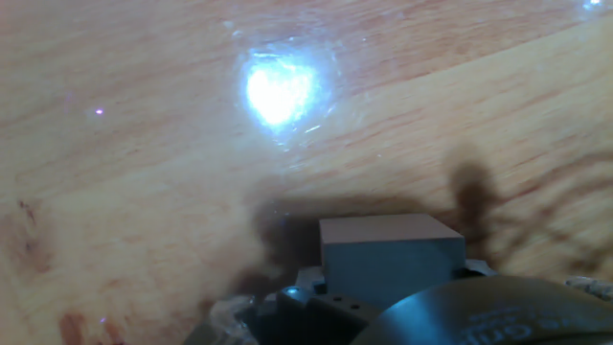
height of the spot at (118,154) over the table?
0.0 cm.

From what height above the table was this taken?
24.6 cm.

